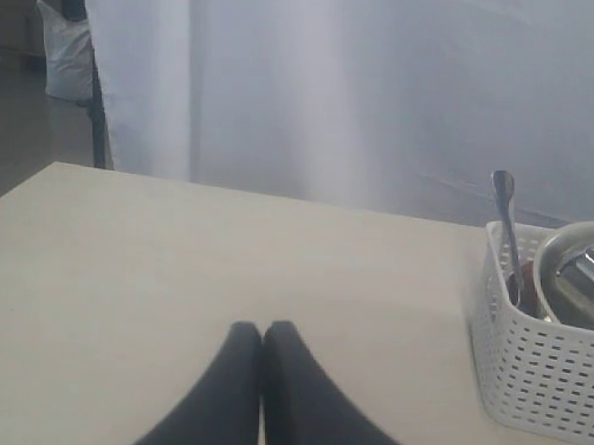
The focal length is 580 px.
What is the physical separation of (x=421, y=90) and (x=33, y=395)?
2.380 feet

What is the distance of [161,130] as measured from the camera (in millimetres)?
940

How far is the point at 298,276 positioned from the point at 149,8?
518 mm

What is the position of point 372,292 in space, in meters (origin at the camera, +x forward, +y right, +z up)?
(0.558, 0.071, -0.067)

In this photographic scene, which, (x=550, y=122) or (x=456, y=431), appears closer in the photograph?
(x=456, y=431)

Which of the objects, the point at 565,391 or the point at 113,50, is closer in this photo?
the point at 565,391

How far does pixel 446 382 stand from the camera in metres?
0.459

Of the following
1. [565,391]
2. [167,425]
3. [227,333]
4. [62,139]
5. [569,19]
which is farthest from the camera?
[62,139]

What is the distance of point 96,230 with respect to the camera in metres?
0.590

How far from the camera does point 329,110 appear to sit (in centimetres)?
92.3

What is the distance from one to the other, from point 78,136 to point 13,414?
2497 mm

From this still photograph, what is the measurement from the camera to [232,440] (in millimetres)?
72

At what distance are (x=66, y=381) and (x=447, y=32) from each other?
2.402 ft

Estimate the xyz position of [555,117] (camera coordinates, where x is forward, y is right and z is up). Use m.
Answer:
(0.946, 0.405, 0.165)

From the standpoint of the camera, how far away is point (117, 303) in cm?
48.6

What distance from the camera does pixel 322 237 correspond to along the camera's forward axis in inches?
25.45

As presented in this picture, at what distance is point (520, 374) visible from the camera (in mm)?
399

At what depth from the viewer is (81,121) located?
2.861 metres

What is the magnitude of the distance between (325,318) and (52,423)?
23.5 centimetres

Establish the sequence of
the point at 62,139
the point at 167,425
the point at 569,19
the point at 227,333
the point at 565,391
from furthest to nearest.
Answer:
the point at 62,139 > the point at 569,19 > the point at 227,333 > the point at 565,391 > the point at 167,425

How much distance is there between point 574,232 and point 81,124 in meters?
2.727

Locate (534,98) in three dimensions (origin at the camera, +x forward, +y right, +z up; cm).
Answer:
(93.3, 36.8, 19.2)

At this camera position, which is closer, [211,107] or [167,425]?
[167,425]
